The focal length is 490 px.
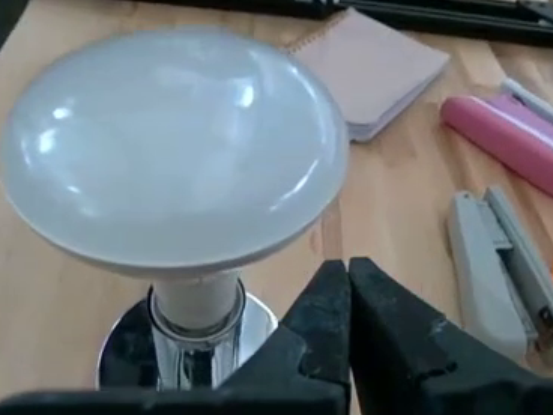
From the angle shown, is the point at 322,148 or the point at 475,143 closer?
the point at 322,148

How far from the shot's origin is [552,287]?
10.65 inches

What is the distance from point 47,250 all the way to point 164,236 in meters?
0.214

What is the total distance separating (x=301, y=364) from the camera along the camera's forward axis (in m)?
0.062

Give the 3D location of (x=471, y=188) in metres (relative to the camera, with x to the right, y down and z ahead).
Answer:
(0.151, -0.015, 0.370)

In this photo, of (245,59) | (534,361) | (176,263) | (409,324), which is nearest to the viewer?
(409,324)

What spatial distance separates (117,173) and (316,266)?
205 millimetres

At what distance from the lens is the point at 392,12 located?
0.524 metres

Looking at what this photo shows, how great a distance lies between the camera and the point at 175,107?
4.97 inches

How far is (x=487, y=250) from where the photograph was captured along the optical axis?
0.971 feet

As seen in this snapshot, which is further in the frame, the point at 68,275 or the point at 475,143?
the point at 475,143

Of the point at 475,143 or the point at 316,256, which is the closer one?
the point at 316,256

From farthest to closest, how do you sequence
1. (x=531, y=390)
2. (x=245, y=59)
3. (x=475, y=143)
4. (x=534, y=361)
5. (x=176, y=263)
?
1. (x=475, y=143)
2. (x=534, y=361)
3. (x=245, y=59)
4. (x=176, y=263)
5. (x=531, y=390)

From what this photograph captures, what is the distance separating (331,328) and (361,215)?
0.273 meters

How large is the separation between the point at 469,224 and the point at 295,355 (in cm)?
27.5

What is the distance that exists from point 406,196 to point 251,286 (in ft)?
0.456

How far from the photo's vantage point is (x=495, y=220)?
31.4 cm

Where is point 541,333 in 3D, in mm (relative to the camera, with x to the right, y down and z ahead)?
(153, 72, 273)

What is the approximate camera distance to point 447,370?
59mm

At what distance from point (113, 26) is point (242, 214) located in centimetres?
41.7

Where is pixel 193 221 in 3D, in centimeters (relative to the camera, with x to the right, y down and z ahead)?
(-1.9, 0.3, 11.4)

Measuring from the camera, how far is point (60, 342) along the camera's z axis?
0.259 meters

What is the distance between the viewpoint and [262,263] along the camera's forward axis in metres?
0.304
